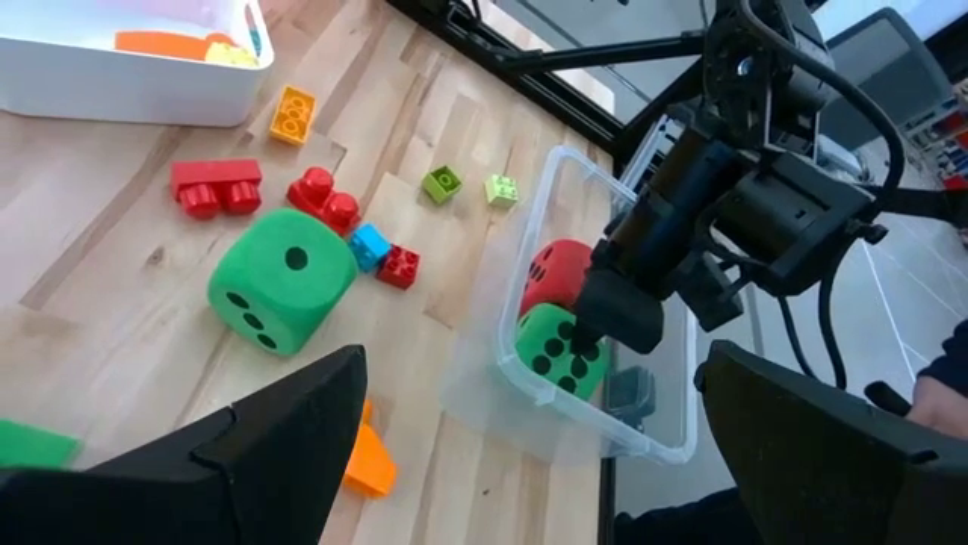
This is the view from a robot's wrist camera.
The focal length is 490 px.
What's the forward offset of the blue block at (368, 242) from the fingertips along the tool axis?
324 millimeters.
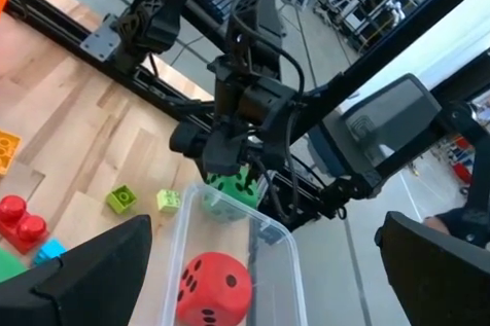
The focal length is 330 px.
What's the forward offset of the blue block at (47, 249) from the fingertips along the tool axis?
220 millimeters.
